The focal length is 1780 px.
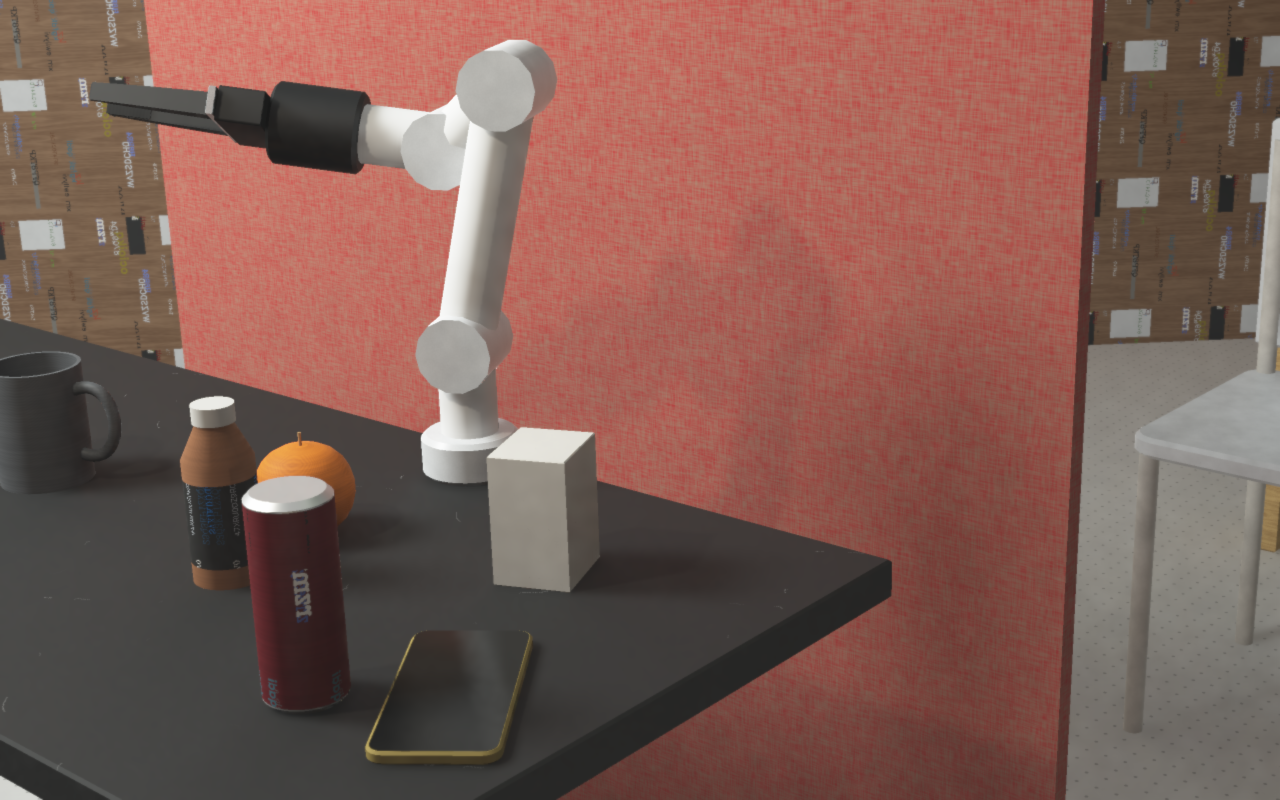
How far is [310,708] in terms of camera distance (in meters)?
1.05

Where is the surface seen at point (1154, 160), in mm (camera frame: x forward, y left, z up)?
(4419, -1276, 594)

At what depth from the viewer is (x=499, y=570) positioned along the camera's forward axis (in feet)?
4.02

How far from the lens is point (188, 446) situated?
1218 millimetres

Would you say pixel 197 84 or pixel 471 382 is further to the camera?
pixel 197 84

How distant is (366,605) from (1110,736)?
1698mm

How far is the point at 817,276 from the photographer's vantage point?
60.70 inches

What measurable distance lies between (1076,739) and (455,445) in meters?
1.51

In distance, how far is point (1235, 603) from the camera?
304.2 cm

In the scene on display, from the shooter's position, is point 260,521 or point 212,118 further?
point 212,118

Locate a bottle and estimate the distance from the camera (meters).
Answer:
(217, 494), 1.213 meters

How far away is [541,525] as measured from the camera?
1.20 m

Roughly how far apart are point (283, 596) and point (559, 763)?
186 millimetres

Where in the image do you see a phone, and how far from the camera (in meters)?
[452, 699], 1.051 meters

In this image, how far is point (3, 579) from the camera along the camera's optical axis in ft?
4.15

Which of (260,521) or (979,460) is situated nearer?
(260,521)

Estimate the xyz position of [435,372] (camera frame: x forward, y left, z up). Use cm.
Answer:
(139.7, 16.0, 2.2)

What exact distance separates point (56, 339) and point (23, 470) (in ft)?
1.59

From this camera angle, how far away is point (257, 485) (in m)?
1.04
